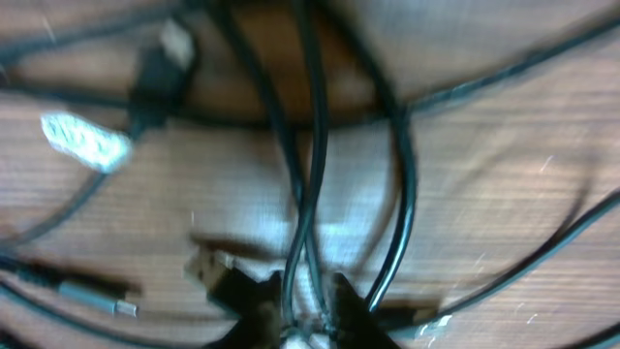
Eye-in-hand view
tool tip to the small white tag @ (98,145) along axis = 1.1 centimeters
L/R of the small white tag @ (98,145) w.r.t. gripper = Left
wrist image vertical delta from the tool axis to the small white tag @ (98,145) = 4.1 centimeters up
